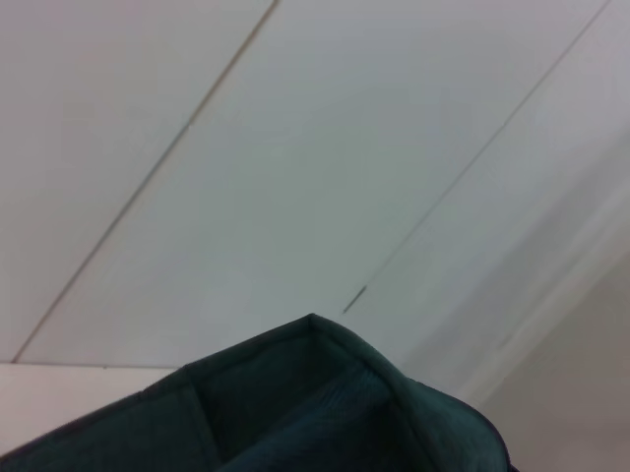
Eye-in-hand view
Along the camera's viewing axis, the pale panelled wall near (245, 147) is 443 mm out.
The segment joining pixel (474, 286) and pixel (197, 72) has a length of 724 mm.
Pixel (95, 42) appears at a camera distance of 324 mm.
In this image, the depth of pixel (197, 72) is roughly 374 mm.
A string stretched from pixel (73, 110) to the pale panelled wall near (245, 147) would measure 133 mm.
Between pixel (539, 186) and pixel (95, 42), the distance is 701 mm.
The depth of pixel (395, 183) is 609 mm.
